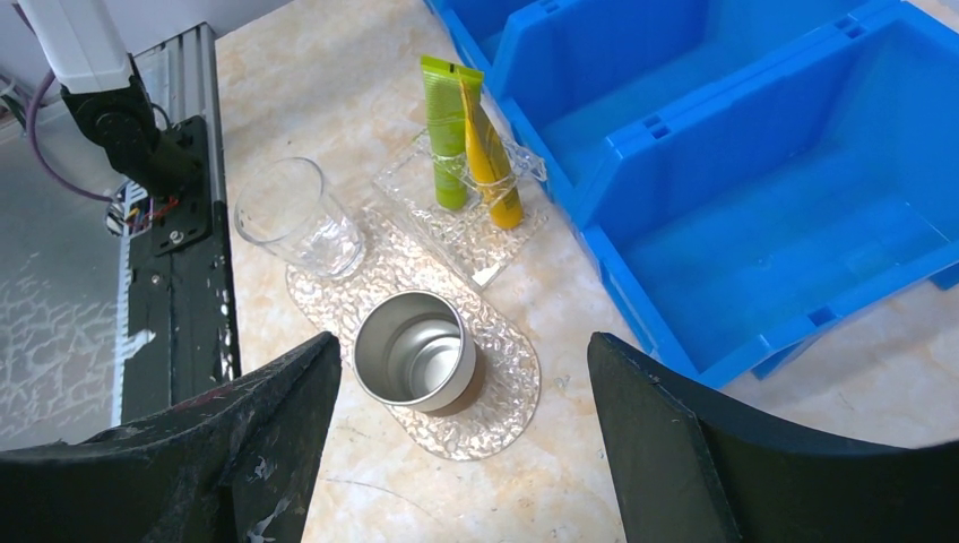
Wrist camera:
How far is the fingertip position from the green tube at 445,74? Answer in cm. 24.2
How far am I from the blue divided bin at 770,215, measured at the fingertips? Answer in cm. 33.1
Is the yellow tube at 487,157 left or right of the gripper, and by how much? Answer in cm. Positive means right. 1.0
What advance is still needed to bring the fingertips level with the yellow tube at 487,157? Answer in cm. 20.5
